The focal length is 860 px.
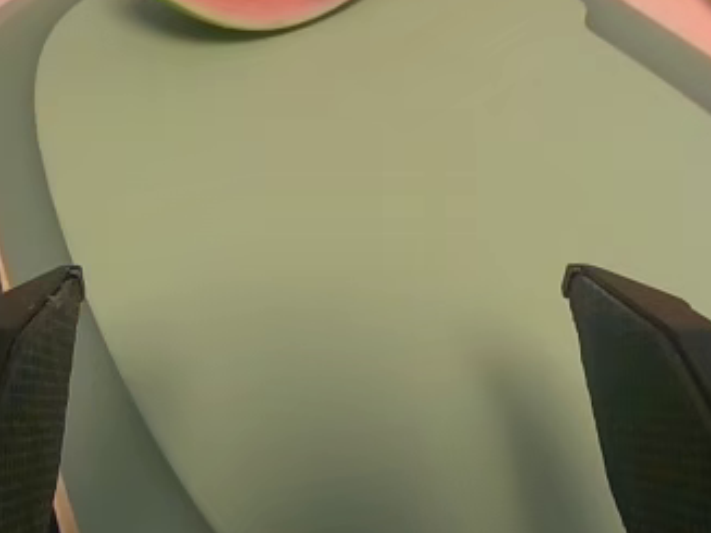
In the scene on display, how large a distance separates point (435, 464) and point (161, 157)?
122 millimetres

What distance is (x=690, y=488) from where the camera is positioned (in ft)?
0.321

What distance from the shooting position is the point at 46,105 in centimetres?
26.3

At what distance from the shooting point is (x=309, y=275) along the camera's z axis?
216mm

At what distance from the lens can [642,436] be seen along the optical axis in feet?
0.363

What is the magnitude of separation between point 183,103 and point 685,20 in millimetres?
169

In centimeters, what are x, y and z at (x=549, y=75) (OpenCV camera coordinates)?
(5.9, -6.0, 27.4)

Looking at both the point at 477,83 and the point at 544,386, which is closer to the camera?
the point at 544,386

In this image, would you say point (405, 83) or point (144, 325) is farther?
point (405, 83)

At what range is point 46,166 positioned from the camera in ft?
0.799

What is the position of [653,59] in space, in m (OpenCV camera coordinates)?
(0.093, -0.065, 0.280)

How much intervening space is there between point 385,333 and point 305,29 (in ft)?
0.438

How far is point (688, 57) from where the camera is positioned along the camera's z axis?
281mm

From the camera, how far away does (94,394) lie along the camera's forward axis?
0.192 metres

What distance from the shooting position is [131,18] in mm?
298

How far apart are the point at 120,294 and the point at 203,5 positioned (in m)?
0.115

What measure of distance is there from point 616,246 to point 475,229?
0.115ft

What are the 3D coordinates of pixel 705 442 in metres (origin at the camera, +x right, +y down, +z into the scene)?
(0.036, 0.018, 0.095)

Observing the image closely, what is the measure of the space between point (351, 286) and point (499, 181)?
0.182 ft

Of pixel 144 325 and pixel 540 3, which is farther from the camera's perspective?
pixel 540 3

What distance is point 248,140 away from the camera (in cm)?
25.2
